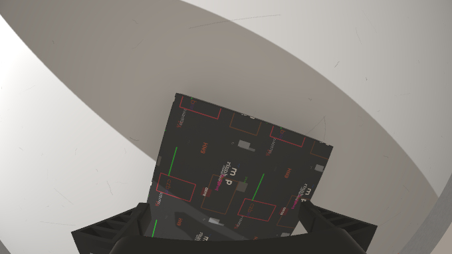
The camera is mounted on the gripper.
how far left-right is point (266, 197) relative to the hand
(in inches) right by 1.1 inches
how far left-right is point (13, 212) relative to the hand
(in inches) left by 12.4 inches
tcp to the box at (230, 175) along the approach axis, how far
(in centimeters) 1.5 centimeters
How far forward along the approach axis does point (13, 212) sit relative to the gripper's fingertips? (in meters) 0.044 meters
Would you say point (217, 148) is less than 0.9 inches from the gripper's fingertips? no
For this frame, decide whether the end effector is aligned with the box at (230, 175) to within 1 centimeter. no
